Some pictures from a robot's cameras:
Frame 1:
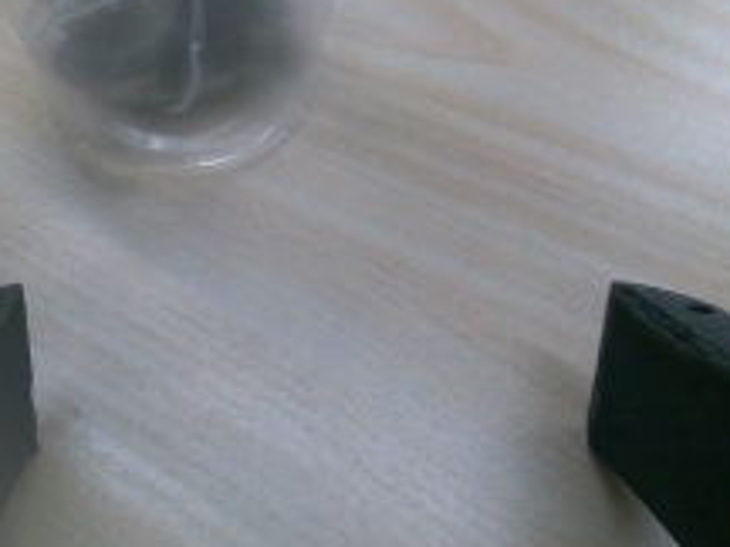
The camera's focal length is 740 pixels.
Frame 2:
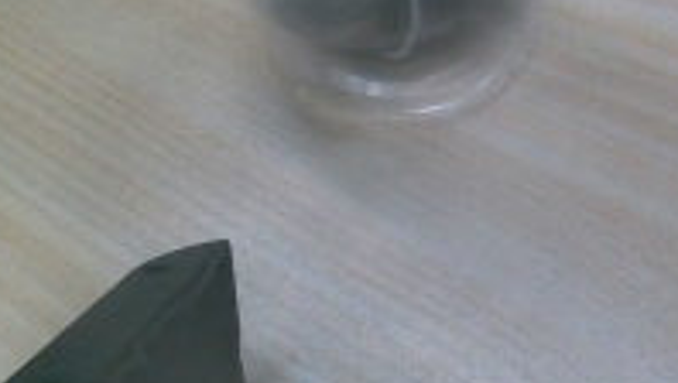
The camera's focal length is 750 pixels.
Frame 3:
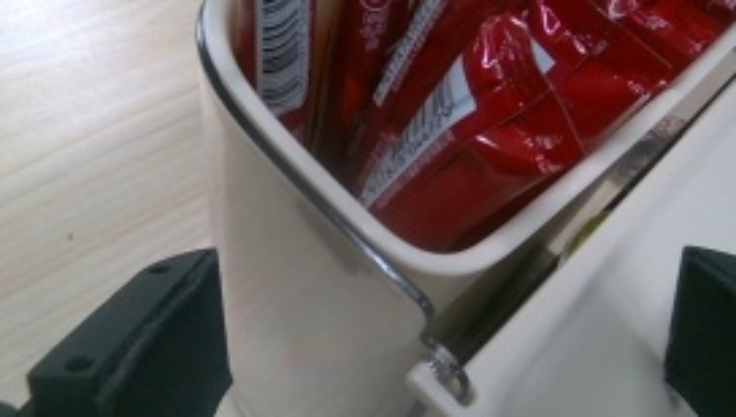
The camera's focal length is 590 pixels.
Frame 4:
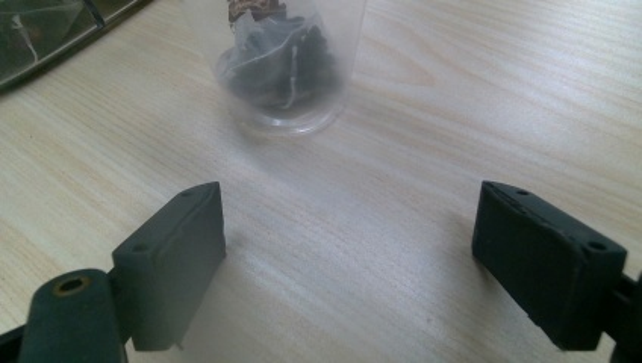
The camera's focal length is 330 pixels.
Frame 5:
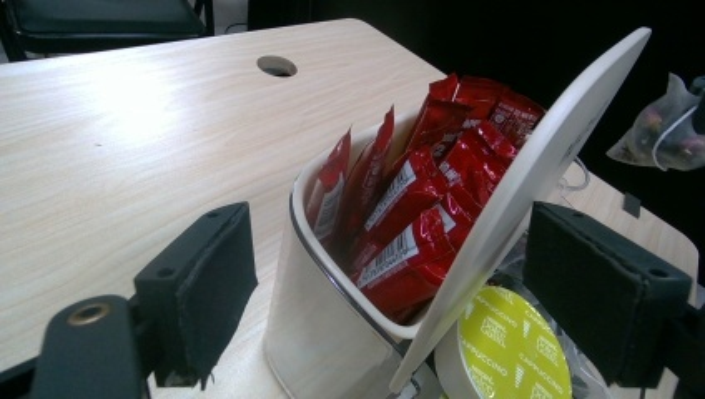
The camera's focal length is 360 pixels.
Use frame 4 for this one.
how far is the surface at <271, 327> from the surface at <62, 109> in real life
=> 12.2cm
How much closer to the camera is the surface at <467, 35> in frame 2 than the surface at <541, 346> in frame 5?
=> 2.6cm
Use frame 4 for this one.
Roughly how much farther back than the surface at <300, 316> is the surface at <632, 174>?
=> 2.2cm
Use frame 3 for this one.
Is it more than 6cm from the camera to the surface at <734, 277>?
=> yes
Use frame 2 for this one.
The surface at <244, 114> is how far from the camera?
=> 13.5cm
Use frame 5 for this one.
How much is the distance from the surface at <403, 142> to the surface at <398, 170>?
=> 3.6cm
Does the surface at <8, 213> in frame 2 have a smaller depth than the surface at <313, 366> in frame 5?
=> yes
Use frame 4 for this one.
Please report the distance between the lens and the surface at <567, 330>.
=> 6.3cm
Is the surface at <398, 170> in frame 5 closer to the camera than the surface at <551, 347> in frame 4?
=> no
